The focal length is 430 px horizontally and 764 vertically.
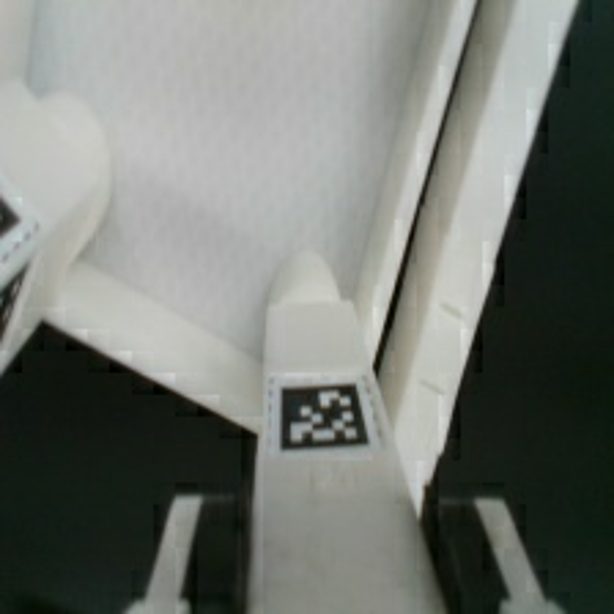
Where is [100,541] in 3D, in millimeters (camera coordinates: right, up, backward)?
(-102, -65, -210)

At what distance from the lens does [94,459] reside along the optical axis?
202mm

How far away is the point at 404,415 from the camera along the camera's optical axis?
176 mm

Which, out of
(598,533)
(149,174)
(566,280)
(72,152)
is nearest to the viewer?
(72,152)

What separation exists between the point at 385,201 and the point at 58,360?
14.7 cm

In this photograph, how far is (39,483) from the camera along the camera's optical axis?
0.664 ft

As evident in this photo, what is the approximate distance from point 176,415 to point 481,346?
0.470 ft

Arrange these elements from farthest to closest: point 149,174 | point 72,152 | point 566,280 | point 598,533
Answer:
point 598,533 > point 566,280 > point 149,174 > point 72,152

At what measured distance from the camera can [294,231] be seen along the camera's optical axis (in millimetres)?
187

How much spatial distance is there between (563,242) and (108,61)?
199 mm

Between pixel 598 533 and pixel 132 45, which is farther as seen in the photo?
pixel 598 533

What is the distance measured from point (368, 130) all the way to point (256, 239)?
5.4 cm

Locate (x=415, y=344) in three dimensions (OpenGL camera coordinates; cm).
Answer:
(4.1, -0.9, -17.2)

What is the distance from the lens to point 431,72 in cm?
15.7

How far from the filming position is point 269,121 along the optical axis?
0.177 metres

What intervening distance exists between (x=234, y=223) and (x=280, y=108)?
0.110ft

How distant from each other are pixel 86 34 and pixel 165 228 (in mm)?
50

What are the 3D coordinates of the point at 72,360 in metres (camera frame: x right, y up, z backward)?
(-0.105, -0.015, -0.192)

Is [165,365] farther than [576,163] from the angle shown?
No

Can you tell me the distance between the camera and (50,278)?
0.150m

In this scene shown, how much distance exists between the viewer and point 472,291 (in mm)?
168

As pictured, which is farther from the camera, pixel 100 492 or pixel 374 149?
pixel 100 492

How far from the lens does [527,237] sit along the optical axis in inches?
7.70
